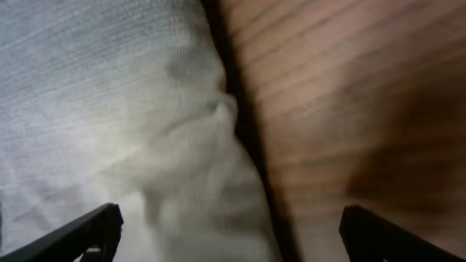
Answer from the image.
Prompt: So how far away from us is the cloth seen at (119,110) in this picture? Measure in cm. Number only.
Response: 11.7

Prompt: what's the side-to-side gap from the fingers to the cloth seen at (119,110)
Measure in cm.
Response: 5.6 left

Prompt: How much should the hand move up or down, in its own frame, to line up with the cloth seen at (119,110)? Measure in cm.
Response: 3.2 up

